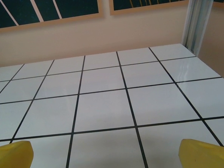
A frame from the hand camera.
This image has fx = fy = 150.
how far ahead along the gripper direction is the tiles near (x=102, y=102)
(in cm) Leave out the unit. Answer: 17.8
